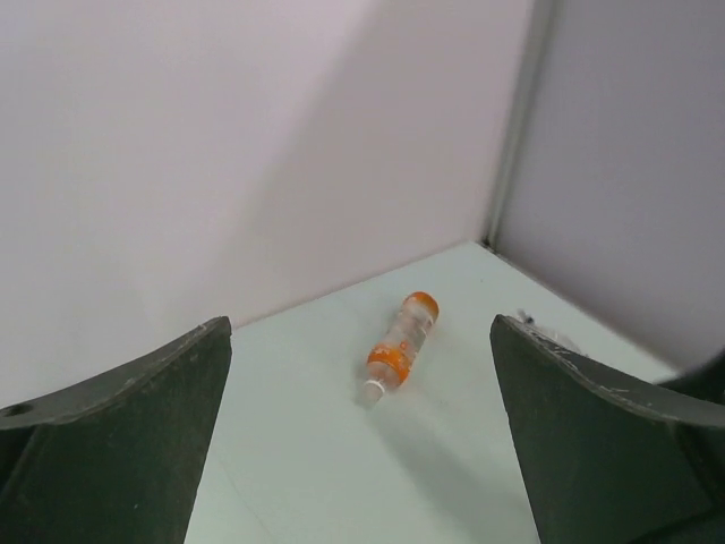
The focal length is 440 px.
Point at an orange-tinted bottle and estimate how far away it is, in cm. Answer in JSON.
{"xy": [391, 357], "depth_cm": 64.1}
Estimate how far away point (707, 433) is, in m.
0.06
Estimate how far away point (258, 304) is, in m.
0.76
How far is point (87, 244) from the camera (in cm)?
54.9
